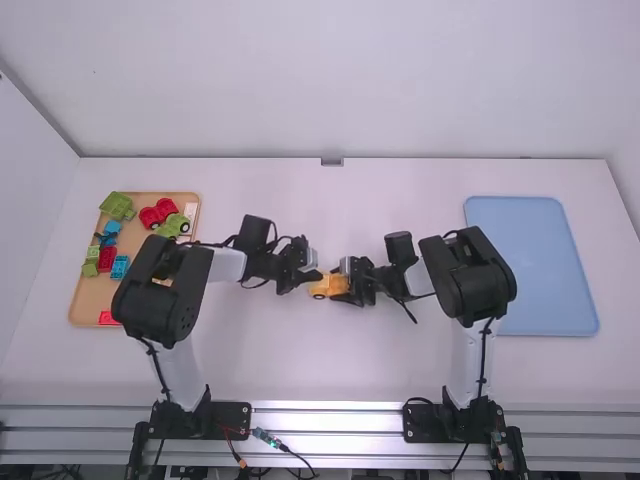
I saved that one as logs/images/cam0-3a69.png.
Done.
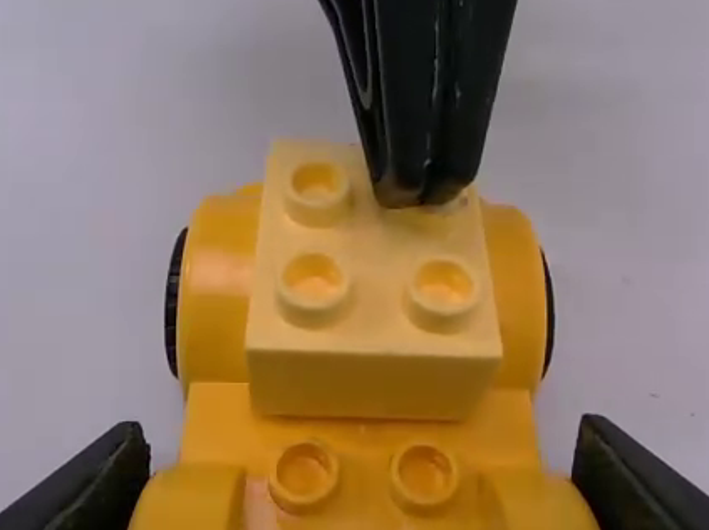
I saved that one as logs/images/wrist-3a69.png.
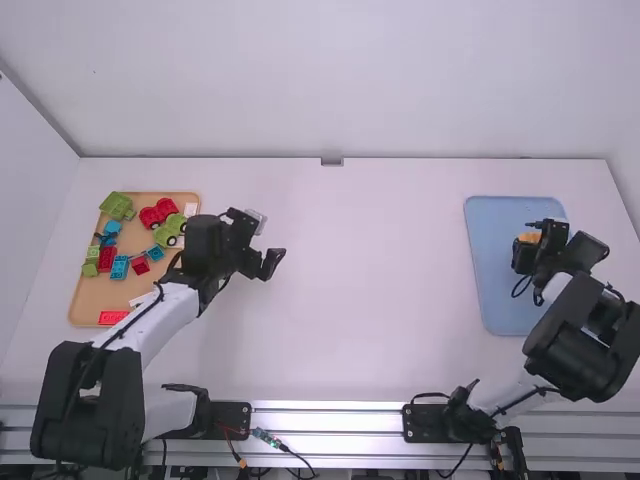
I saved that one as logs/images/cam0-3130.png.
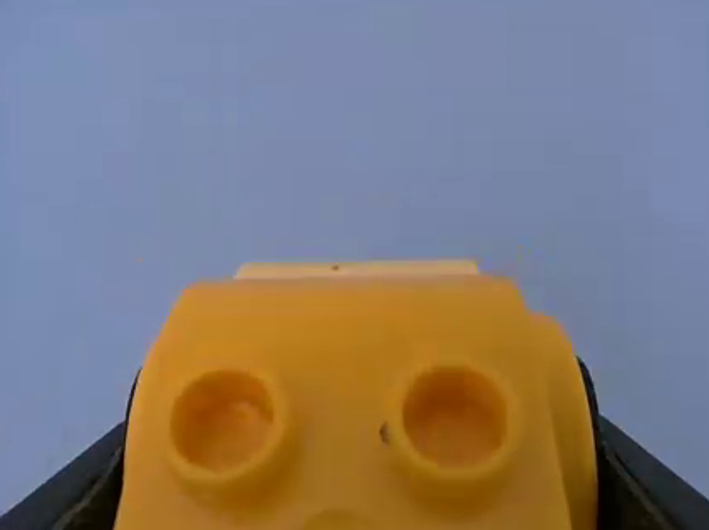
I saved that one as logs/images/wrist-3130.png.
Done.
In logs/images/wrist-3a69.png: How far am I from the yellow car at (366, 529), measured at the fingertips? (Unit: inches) approx. 0.5 inches
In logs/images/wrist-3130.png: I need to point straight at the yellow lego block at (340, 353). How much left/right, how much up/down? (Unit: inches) left: 0.1 inches, up: 1.0 inches
